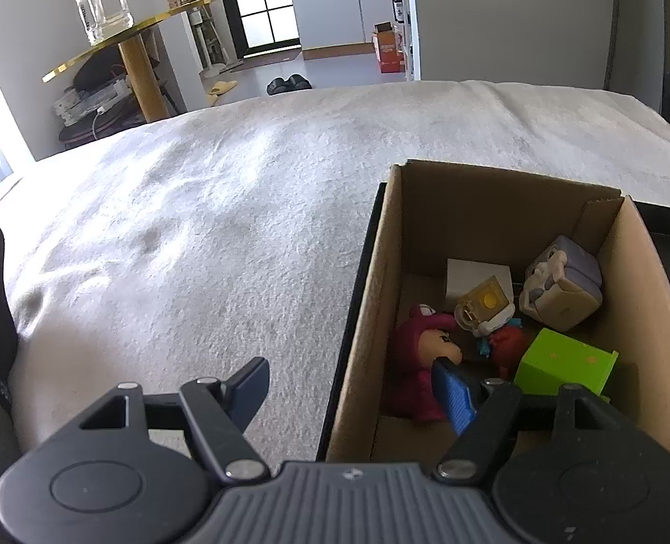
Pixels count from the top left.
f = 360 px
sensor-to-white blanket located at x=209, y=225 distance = 37 cm
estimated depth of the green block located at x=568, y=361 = 15 cm
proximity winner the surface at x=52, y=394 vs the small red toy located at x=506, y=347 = The small red toy located at x=506, y=347
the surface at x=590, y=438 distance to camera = 6 cm
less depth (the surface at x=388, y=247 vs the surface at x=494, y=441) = The surface at x=494, y=441
